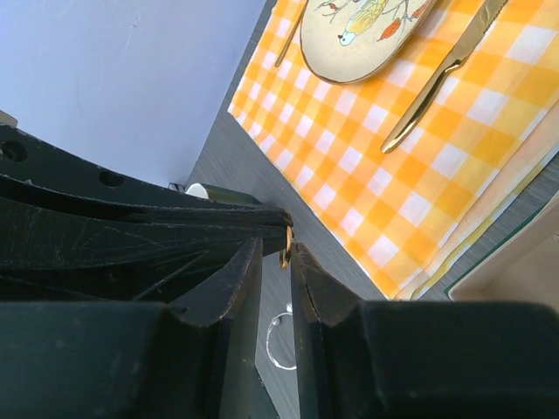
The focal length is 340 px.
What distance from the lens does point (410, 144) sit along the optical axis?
1.099 feet

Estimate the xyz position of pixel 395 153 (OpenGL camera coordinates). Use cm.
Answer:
(11.6, 5.7, -34.7)

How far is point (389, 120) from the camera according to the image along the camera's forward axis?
35.7cm

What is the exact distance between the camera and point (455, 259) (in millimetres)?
291

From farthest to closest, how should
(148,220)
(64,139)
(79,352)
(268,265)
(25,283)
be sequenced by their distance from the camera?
(64,139) > (268,265) > (148,220) > (25,283) > (79,352)

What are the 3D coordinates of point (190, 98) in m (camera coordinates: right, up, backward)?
(-0.183, 0.226, -0.693)

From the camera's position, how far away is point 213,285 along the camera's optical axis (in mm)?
93

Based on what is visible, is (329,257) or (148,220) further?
(329,257)

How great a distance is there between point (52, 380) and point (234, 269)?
0.076 meters

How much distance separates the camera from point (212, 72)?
2.235 ft

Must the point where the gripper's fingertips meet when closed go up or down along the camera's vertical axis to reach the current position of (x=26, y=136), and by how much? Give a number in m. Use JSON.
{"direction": "up", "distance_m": 0.044}

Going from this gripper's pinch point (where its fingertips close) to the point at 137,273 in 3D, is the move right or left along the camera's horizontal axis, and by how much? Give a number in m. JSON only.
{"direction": "left", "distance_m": 0.062}

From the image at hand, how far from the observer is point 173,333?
42mm

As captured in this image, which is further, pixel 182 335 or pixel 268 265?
pixel 268 265

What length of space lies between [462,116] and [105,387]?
33.6cm

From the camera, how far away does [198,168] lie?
0.698 meters

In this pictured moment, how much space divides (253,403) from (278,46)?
52.5 cm

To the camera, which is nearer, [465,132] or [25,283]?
[25,283]

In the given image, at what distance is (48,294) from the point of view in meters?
0.126

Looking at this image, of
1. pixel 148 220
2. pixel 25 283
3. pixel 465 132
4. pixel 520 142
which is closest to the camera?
pixel 25 283

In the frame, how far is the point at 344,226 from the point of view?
38.1 cm

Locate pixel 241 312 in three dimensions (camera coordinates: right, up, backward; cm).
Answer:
(-1.0, -2.5, -8.3)

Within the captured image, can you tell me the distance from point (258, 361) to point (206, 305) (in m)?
0.441

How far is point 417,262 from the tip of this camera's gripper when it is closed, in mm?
209

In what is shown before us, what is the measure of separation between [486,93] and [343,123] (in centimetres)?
15.5

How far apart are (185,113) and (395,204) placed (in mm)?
520

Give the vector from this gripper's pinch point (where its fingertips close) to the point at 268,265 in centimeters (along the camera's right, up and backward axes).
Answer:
(-1.5, -6.2, -33.6)
